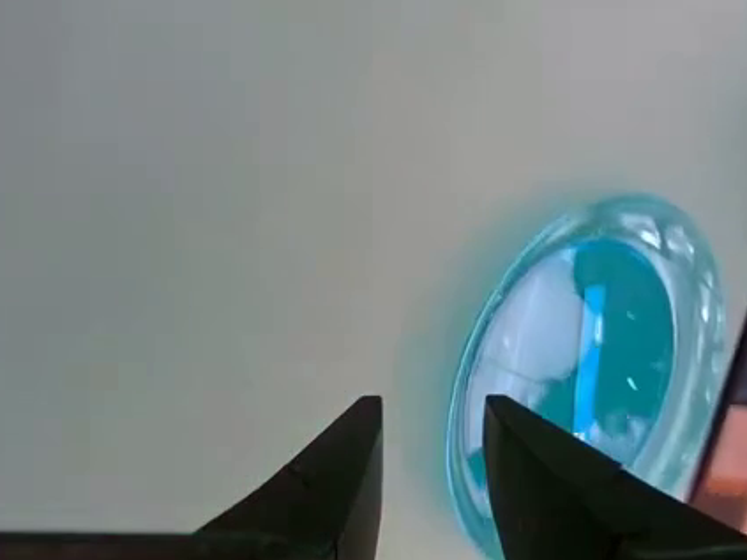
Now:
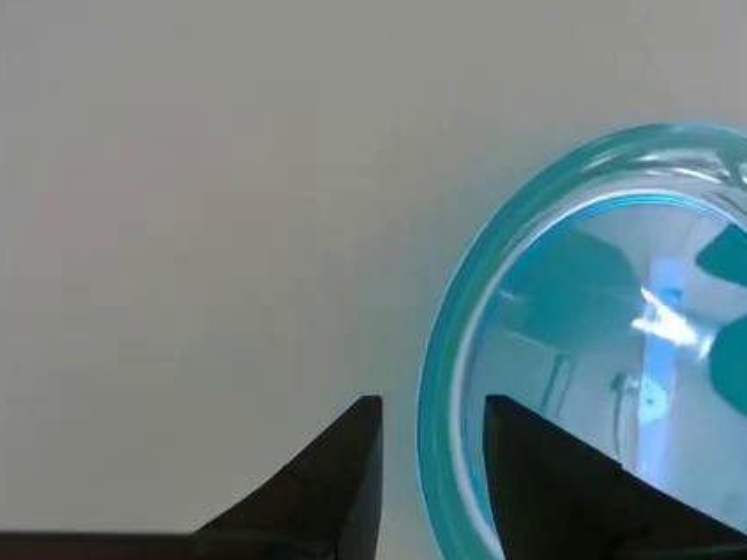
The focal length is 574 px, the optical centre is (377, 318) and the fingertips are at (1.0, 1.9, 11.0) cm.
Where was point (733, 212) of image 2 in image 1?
[655, 260]
